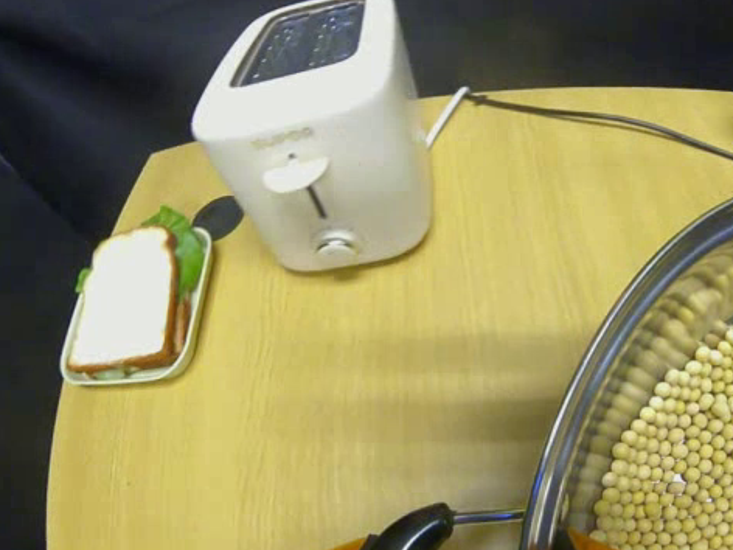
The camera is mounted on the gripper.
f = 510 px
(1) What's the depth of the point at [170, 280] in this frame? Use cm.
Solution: 27.1 cm
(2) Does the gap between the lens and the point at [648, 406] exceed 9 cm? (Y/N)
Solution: Y
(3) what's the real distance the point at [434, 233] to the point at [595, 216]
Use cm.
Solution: 9.4 cm
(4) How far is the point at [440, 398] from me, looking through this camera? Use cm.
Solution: 22.0 cm
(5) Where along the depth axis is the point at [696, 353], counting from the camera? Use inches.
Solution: 6.1 in
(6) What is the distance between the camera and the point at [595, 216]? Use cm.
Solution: 26.3 cm
